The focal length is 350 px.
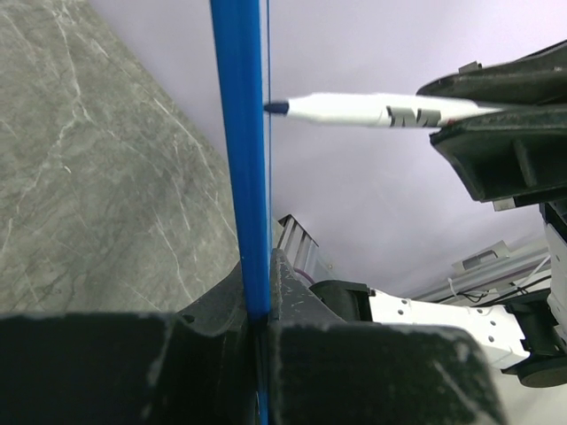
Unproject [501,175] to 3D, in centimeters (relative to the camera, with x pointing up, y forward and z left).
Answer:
(1.8, 15.8, -10.1)

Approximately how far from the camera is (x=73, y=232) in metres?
0.330

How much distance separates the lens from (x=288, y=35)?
0.520 metres

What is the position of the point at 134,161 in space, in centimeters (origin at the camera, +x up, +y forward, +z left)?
(6.7, 43.7, 18.7)

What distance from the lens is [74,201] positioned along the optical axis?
13.68 inches

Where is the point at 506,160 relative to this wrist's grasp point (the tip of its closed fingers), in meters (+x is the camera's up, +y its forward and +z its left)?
(0.041, 0.001, -0.104)

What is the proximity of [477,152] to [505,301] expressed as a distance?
39.5 centimetres

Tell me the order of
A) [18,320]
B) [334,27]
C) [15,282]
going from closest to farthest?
1. [18,320]
2. [15,282]
3. [334,27]

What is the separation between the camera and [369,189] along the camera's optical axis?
62.9 centimetres

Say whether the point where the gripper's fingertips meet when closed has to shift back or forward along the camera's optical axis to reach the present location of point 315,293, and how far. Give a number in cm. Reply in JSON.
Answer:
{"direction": "forward", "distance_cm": 24.8}

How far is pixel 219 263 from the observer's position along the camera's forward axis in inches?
18.46

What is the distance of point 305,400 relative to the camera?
1.19 inches

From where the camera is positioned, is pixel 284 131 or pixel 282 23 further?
pixel 284 131

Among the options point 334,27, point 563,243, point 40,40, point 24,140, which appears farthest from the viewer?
point 334,27

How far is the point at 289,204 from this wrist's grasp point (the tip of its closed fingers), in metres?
0.532

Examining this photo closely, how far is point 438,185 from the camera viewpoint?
60.2 centimetres

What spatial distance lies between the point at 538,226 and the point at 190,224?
0.607 m

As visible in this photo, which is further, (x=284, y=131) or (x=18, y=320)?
(x=284, y=131)

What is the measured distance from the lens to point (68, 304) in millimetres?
297

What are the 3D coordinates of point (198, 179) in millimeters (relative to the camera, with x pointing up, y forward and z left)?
(54, 523, 127)

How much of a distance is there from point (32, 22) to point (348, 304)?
0.503 m

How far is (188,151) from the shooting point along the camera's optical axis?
537 mm

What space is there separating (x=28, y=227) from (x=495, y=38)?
23.45 inches

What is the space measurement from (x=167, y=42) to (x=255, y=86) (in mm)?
594

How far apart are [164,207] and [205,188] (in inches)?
3.85

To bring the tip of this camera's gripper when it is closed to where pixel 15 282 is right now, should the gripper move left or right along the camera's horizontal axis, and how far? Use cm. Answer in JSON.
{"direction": "left", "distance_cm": 20.7}

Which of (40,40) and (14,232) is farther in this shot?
(40,40)
